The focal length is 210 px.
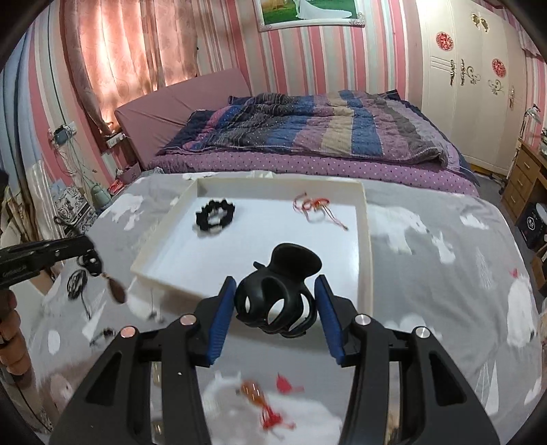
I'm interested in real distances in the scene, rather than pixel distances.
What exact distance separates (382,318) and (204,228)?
0.30 metres

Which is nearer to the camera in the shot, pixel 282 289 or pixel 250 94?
pixel 282 289

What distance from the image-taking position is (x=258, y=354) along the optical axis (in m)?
0.20

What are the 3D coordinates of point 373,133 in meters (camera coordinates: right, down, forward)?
(0.582, -0.538, 1.061)

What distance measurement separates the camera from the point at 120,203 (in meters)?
0.48

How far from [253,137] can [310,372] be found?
4.097 ft

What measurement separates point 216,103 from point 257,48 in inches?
43.27

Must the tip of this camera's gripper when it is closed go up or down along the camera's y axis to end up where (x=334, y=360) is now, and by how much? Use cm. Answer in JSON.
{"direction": "down", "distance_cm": 10.6}

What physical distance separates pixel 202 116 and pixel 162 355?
6.121 ft

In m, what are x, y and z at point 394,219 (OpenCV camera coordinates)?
(0.198, -0.008, 0.307)

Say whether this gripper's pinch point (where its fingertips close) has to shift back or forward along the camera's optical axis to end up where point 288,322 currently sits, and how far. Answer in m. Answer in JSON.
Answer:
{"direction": "back", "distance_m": 0.021}

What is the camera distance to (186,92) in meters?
1.63

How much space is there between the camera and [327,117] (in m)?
1.37

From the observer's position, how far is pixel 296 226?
0.33 metres

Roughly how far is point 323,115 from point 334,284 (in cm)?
149.1

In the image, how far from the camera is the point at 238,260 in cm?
29.5

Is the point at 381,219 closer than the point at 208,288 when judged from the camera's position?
No

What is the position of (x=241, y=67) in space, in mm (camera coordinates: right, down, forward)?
(-462, -2210, 2349)

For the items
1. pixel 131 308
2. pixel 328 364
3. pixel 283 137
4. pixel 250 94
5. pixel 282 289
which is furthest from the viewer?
pixel 250 94

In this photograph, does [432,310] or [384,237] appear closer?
[432,310]

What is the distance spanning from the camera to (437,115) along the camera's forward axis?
58.06 inches

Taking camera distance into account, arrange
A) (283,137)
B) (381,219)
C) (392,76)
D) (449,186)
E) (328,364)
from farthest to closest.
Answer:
(392,76) > (283,137) > (449,186) > (381,219) > (328,364)

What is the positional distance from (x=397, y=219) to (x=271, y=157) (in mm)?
896

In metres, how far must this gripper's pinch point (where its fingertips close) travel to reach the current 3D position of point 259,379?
0.13

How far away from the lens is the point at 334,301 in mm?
92

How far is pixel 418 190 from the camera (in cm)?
35.3

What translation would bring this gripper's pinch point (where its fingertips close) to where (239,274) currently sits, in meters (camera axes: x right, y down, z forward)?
(-0.048, 0.030, 0.149)
